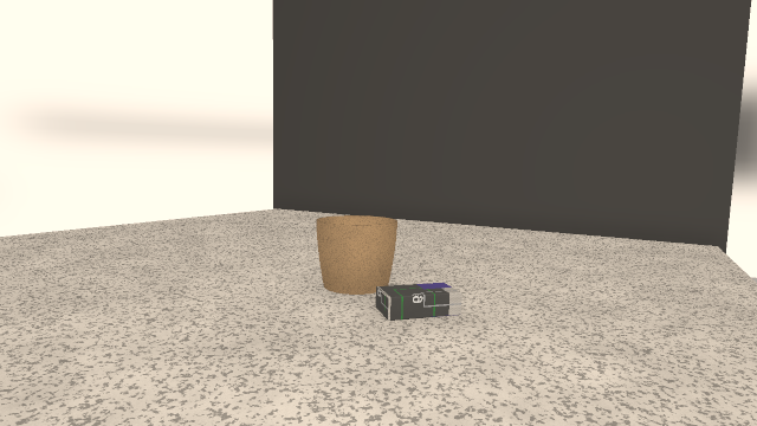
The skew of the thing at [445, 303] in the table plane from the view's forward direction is 73 deg.
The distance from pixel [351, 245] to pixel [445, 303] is 102 millimeters.
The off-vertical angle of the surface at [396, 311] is 0 deg.
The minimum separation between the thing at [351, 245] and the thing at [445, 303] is 39 millimeters.
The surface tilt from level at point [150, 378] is 0 deg.
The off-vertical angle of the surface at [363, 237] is 3 deg.
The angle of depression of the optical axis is 6 deg.
